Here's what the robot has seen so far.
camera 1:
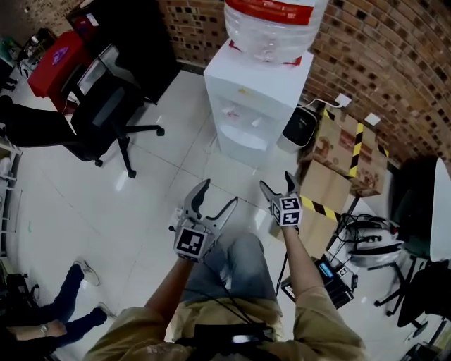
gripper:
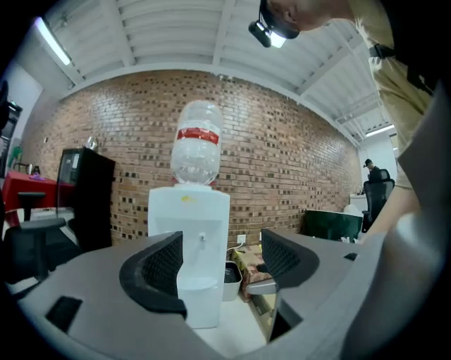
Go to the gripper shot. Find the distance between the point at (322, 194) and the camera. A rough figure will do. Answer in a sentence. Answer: It's about 1.36 metres away.
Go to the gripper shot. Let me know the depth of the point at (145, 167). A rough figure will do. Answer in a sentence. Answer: I'd estimate 0.85 metres.
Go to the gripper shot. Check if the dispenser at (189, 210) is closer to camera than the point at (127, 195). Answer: Yes
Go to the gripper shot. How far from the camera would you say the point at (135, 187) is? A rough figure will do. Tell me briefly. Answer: Depth: 0.81 metres.
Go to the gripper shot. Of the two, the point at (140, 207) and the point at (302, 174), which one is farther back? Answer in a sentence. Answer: The farther one is the point at (302, 174).
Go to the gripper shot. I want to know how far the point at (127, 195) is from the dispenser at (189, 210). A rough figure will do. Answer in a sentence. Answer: They're about 0.89 metres apart.
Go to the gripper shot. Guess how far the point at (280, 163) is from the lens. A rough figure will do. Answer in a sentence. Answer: It's about 1.18 metres away.
